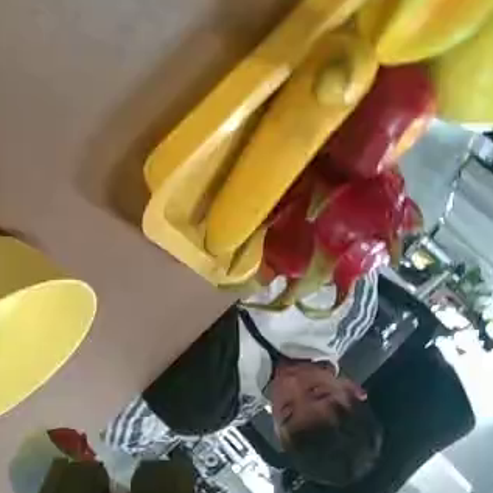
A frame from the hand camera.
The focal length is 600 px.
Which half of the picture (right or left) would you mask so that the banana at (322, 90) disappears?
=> Right
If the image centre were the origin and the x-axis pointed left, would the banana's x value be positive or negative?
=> Negative
